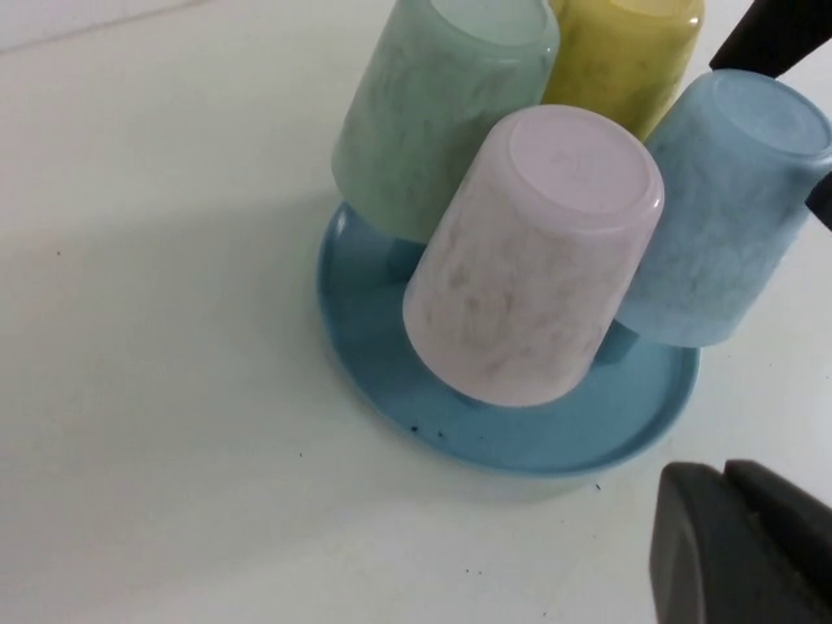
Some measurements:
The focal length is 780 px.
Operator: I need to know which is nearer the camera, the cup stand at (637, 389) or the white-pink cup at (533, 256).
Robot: the white-pink cup
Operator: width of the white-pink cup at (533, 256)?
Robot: 6.7 cm
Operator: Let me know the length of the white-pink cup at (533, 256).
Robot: 11.0 cm
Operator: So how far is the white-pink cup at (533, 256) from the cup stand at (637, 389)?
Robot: 18.6 cm
